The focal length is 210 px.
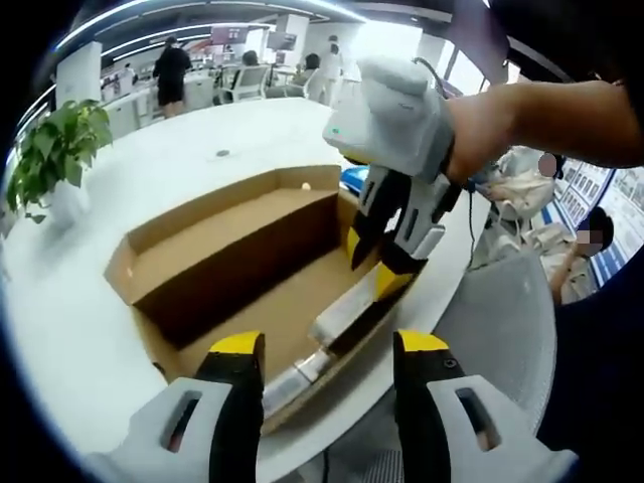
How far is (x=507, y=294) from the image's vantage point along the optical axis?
0.23 metres

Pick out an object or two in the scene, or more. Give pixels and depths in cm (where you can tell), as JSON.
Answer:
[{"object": "open brown cardboard shoe box", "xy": [231, 251], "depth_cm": 20.3}, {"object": "white table", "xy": [151, 151]}, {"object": "potted plant", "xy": [55, 141]}, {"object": "grey mesh chair", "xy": [503, 311]}, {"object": "white soft tube", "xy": [337, 317], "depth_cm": 19.4}]

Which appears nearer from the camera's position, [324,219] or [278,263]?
[278,263]

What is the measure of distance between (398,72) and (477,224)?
572 mm

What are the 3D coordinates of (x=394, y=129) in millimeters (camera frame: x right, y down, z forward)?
(36, -61, 103)

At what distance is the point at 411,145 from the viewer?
0.353 ft

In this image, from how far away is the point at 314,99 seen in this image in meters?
3.09

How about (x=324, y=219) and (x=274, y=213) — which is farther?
(x=324, y=219)

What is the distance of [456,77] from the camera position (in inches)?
106.75

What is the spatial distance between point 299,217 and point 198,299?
15.5 centimetres

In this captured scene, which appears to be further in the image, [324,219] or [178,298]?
[324,219]

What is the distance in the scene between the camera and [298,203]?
27.1 cm

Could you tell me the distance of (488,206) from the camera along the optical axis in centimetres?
61.0

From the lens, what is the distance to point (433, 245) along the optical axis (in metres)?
0.16

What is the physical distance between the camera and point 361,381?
208 millimetres

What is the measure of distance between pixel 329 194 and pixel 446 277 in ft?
0.84

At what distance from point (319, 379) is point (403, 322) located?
0.15m

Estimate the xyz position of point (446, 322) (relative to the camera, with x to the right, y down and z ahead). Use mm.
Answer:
(189, 135, 290)
